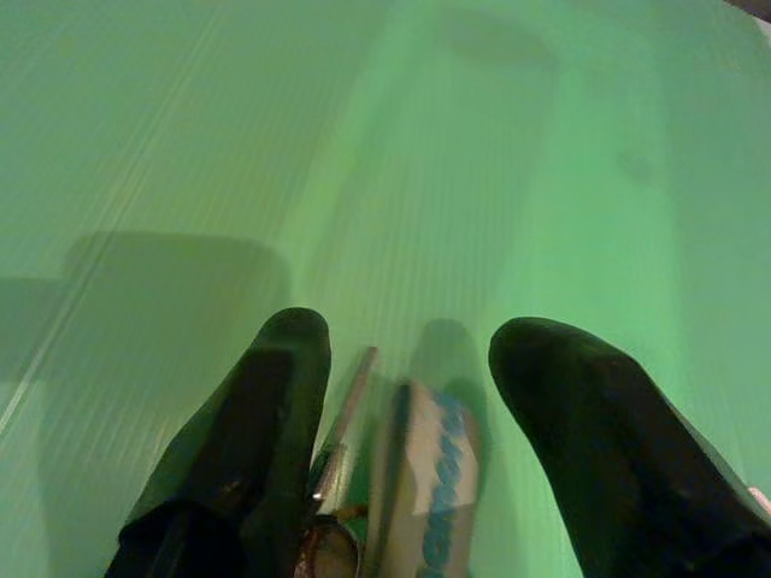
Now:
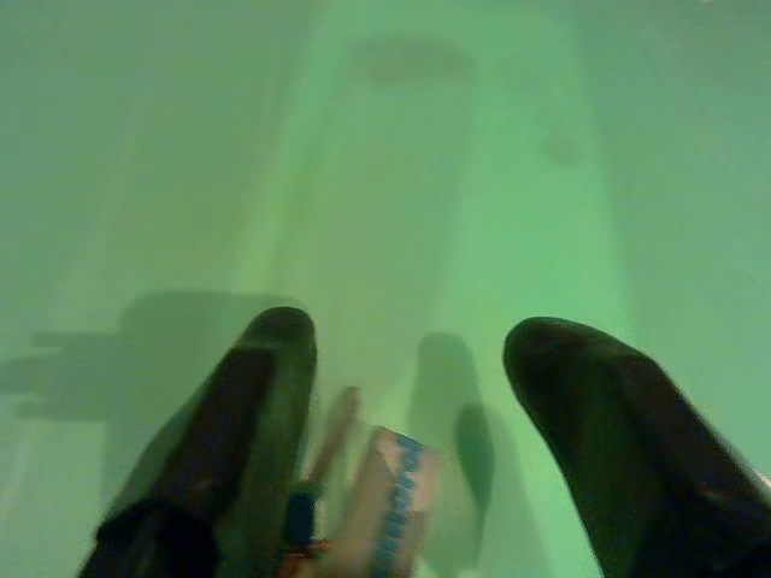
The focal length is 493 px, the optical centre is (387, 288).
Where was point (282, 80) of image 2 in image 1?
[375, 31]
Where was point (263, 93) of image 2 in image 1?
[354, 40]
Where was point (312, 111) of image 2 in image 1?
[402, 70]
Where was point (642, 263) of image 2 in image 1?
[707, 298]
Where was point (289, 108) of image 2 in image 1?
[379, 62]
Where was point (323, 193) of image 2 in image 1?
[403, 155]
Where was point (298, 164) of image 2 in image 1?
[381, 120]
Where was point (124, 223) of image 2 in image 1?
[194, 139]
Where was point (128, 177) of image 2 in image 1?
[203, 92]
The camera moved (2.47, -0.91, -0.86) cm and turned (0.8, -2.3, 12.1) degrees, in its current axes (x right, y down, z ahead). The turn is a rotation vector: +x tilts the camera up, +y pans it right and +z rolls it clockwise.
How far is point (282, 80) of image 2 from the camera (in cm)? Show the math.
Same point in image 1: (375, 31)
Lens distortion: small
Corrected for the turn = (375, 31) rotated by (-0.8, 2.3, -12.1) degrees = (342, 46)
Parallax in x = 342 − 282 = 60 px
Pixels from centre = 342 − 387 = -45 px
Depth = (focal length × move right − pixels from centre × move ahead) / parallax = (493 × 2.47 − (-45) × (-0.86)) / 60 = (1217.71 − 38.7) / 60 = 1179.01 / 60 = 19.7 cm
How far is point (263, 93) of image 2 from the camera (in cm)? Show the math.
Same point in image 1: (354, 40)
Lens distortion: small
Corrected for the turn = (354, 40) rotated by (-0.8, 2.3, -12.1) degrees = (324, 60)
Parallax in x = 324 − 263 = 61 px
Pixels from centre = 324 − 387 = -63 px
Depth = (focal length × move right − pixels from centre × move ahead) / parallax = (493 × 2.47 − (-63) × (-0.86)) / 61 = (1217.71 − 54.18) / 61 = 1163.53 / 61 = 19.1 cm
